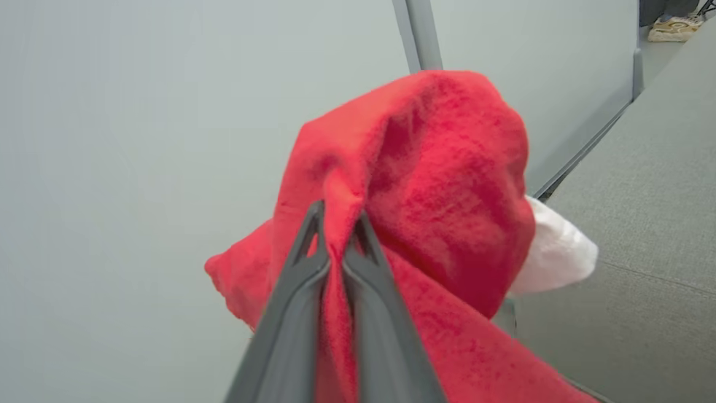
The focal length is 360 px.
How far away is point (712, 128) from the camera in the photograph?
53.4 centimetres

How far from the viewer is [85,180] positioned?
1.237ft

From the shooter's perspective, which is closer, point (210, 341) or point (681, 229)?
point (681, 229)

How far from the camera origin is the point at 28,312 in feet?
1.190

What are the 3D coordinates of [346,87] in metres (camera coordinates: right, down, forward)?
(-0.017, -0.184, 0.579)

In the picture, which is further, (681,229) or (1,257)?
(681,229)

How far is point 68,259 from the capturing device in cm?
38.0

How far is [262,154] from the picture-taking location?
510 millimetres

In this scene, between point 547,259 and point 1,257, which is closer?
point 547,259

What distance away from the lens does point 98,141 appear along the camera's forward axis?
378 mm

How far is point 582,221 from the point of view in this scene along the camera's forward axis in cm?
48.6

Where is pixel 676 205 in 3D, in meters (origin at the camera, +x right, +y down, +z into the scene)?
(0.385, 0.005, 0.439)

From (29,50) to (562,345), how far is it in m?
0.736

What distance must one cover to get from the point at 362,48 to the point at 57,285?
54.5 centimetres

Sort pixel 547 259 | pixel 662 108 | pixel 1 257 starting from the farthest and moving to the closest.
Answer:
pixel 662 108
pixel 1 257
pixel 547 259

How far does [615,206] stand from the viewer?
478 mm

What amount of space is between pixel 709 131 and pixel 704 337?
333 mm

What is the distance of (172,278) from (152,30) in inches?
12.34

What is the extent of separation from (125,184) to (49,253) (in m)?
0.116

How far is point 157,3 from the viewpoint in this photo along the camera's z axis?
38.7cm

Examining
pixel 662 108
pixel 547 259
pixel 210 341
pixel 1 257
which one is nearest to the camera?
pixel 547 259

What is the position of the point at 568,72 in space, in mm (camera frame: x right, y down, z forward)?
(565, -346, 992)

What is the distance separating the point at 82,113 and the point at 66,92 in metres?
0.024
